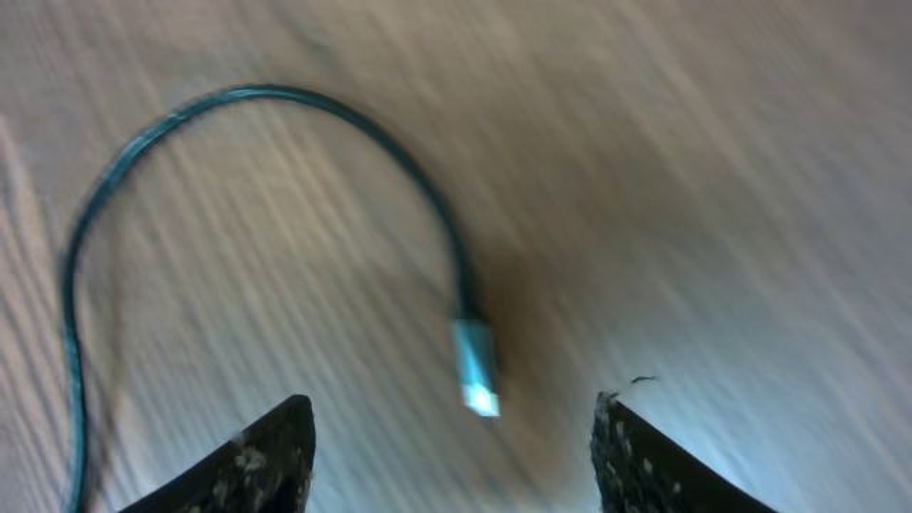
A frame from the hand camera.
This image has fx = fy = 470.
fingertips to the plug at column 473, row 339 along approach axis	0.047 metres
